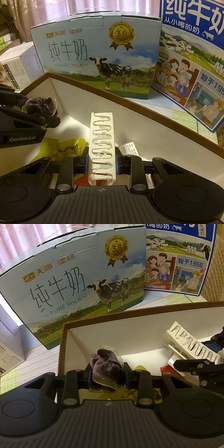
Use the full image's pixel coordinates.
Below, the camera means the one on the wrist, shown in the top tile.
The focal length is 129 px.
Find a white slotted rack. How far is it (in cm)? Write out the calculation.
Location: (101, 141)
Opposite edges: (89, 148), (115, 148)
Apparent size = 115 - 89 = 26 px
Physical size: about 2.5 cm
Depth = focal length * physical size / apparent size = 129 * 2.5 / 26 = 12.4 cm
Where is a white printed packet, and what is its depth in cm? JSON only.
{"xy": [129, 148], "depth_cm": 19.5}
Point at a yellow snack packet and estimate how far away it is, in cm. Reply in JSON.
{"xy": [66, 148], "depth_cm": 22.8}
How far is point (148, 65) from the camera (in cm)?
23.7
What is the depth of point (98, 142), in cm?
12.6
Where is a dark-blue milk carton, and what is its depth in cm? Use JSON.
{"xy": [205, 60], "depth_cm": 17.1}
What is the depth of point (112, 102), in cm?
16.8
